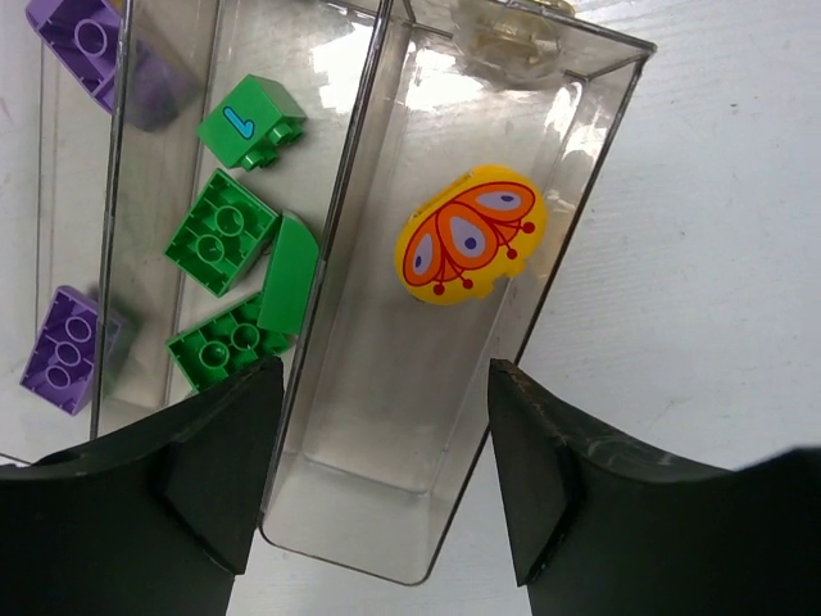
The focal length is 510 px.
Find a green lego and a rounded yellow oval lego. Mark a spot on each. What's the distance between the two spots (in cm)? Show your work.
Green lego: pixel (258, 118), depth: about 18.9 cm
Rounded yellow oval lego: pixel (475, 236), depth: about 19.5 cm
Offset across the image: about 9.3 cm
Depth offset = 19.5 - 18.9 = 0.6 cm
Distance = sqrt(offset across the image^2 + depth offset^2) = sqrt(9.3^2 + 0.6^2) = 9.3 cm
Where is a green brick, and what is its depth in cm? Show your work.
Location: (295, 253)
Opposite edges: (277, 331), (301, 223)
Apparent size = sqrt((301 - 277)^2 + (331 - 223)^2) = 111 px
Real size: about 4.6 cm
Depth = focal length * real size / apparent size = 510 * 4.6 / 111 = 21.1 cm
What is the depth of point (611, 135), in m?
0.159
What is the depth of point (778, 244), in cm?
21.7
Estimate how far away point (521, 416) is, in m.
0.105
